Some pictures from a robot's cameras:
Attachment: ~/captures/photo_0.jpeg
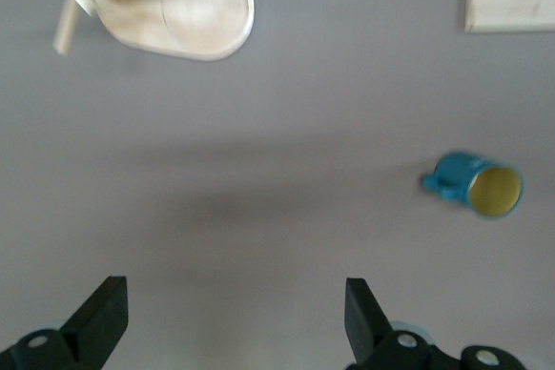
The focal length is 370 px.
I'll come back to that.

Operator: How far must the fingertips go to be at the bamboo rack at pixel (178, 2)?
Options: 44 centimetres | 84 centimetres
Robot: 44 centimetres
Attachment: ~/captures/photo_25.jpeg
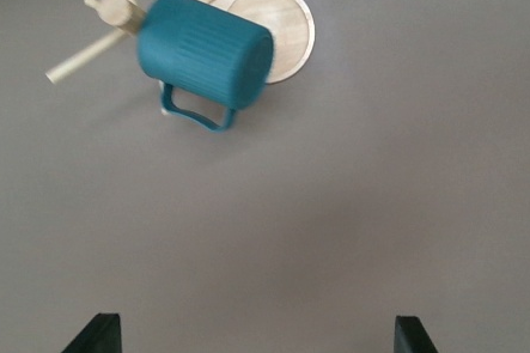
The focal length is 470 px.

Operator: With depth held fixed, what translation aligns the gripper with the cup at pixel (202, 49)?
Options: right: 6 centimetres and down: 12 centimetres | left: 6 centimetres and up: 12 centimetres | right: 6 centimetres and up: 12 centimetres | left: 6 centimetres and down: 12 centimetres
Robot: left: 6 centimetres and up: 12 centimetres
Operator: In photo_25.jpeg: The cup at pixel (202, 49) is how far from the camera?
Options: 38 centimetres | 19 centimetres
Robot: 38 centimetres
